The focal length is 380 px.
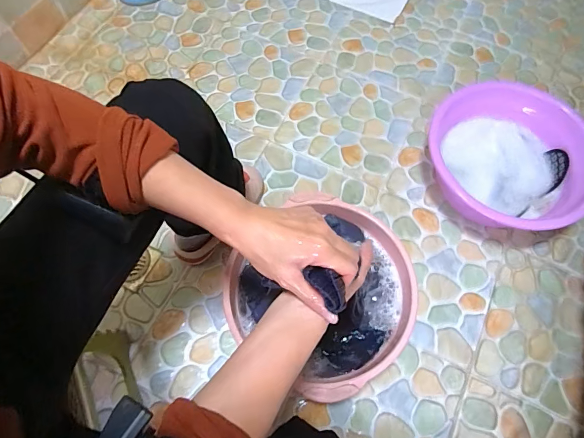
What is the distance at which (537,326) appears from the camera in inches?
29.83

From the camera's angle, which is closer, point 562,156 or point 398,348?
point 398,348

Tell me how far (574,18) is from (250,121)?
1.014 metres

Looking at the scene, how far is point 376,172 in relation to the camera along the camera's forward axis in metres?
0.905

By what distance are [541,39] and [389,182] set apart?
26.93 inches

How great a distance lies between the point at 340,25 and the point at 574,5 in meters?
0.722

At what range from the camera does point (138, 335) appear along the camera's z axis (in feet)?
2.468

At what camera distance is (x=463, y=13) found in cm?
112.5

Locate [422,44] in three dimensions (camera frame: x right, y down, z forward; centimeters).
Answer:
(37.7, -50.1, 108.0)

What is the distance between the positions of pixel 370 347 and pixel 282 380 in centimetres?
37.0

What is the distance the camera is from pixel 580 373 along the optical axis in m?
0.718

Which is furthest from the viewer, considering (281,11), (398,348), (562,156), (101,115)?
(281,11)

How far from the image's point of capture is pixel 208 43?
105.8 centimetres

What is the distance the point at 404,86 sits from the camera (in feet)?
3.316

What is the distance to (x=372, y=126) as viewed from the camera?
0.952m

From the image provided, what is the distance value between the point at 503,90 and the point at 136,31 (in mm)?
957

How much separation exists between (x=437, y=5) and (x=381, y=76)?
1.156 feet

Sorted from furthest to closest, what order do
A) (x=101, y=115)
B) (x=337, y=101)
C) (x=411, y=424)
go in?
(x=337, y=101), (x=411, y=424), (x=101, y=115)

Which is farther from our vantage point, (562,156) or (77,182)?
(562,156)

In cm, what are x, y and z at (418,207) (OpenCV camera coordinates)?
(29.4, -2.6, 86.7)

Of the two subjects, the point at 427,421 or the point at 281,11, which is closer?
the point at 427,421

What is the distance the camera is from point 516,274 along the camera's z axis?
0.801 meters

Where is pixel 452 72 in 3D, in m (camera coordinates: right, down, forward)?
(0.446, -0.404, 1.036)
